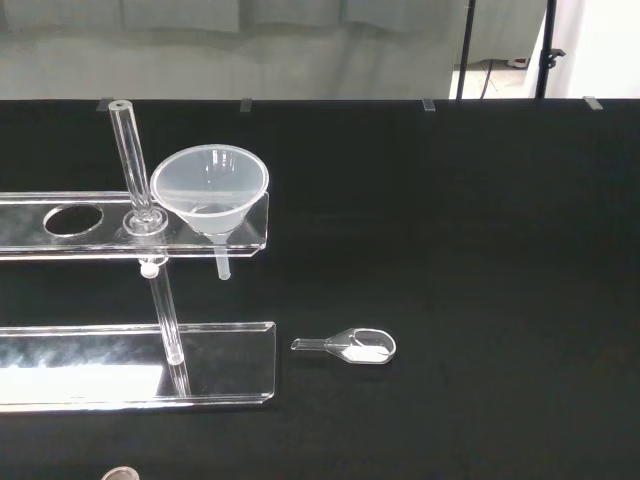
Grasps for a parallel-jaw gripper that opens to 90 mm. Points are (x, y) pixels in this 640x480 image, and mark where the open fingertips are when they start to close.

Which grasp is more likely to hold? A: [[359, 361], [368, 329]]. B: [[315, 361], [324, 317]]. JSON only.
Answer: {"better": "A", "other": "misses"}

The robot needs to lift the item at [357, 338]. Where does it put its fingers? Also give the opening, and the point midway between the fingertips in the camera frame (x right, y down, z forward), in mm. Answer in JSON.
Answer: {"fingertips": [[348, 367], [357, 323]], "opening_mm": 60, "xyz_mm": [32, 107, 632]}

